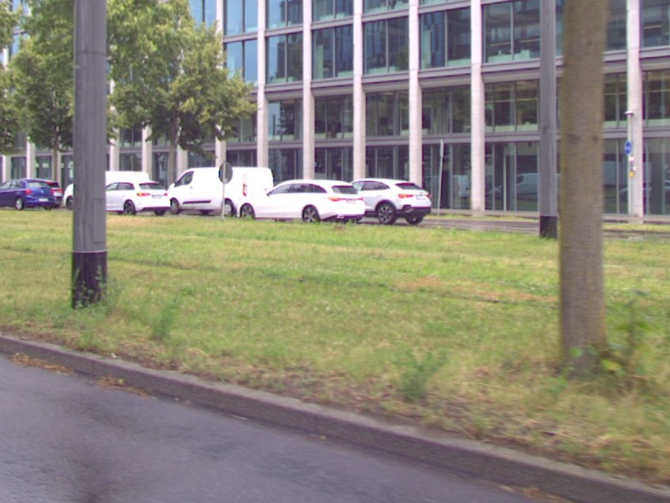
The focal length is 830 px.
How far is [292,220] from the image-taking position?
22237 mm

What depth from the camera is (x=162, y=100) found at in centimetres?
4019

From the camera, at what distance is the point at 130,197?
106ft

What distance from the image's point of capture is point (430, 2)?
145 ft

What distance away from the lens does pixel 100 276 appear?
10321 mm

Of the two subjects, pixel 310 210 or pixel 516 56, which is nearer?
pixel 310 210

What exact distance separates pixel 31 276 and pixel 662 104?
37550 mm

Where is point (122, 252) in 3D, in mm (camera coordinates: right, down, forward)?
(-3430, 22, 13152)

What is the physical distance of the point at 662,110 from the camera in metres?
41.2

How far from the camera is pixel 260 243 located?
49.1 feet

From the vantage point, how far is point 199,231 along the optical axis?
18.6 meters

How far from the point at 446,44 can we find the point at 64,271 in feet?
120

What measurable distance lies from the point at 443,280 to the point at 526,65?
112ft

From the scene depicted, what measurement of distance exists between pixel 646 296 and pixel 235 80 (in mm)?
32870

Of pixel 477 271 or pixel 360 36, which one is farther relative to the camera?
pixel 360 36

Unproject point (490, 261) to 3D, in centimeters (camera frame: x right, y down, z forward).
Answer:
(212, 12, 1174)

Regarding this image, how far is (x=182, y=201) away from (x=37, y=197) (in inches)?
293

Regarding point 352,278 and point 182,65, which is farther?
point 182,65

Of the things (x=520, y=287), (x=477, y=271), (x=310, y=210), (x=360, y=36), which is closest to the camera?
(x=520, y=287)

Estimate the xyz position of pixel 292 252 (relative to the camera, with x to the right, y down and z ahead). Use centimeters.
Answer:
(-69, 1, 1313)

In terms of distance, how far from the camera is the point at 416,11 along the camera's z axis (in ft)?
147

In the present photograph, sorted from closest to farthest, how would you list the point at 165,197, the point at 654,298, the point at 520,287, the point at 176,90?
the point at 654,298 < the point at 520,287 < the point at 165,197 < the point at 176,90

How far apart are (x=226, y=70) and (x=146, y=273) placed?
3236cm
